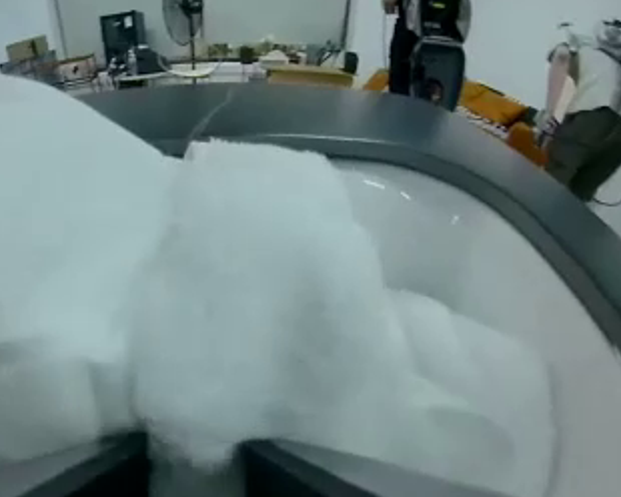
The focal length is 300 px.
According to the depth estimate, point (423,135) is 0.24 metres from the camera.
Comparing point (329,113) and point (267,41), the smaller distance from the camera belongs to point (329,113).
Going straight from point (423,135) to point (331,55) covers 4.08 metres.
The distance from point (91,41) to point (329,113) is 4.46 metres.
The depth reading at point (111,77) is 2.32 metres.
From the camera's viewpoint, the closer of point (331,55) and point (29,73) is point (29,73).
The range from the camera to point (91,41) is 2.78 metres.
